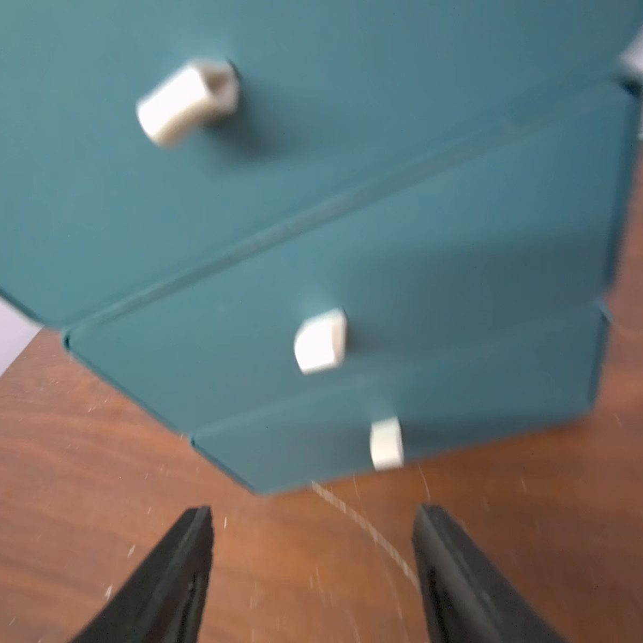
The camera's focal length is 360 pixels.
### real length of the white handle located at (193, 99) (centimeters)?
2.5

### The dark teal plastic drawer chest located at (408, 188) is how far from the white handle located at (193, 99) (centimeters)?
6.0

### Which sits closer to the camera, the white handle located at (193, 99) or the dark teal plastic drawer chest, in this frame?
white handle

